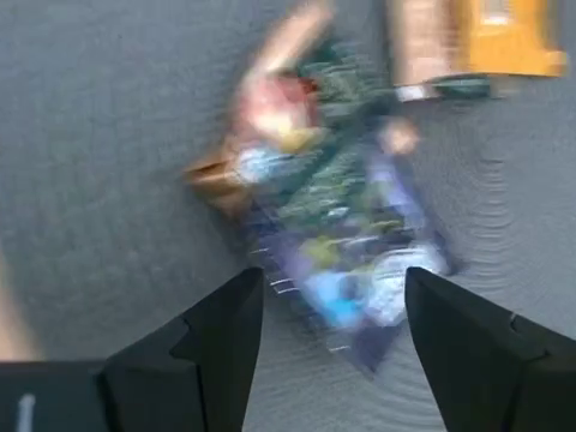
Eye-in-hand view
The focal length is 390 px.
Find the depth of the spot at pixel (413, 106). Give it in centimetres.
15.2 centimetres
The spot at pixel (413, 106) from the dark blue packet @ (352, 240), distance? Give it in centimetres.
6.3 centimetres
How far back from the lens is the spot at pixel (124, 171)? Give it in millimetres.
114 millimetres
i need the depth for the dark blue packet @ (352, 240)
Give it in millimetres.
131 millimetres
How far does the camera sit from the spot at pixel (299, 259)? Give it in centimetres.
12.5 centimetres
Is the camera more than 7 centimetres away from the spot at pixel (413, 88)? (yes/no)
yes
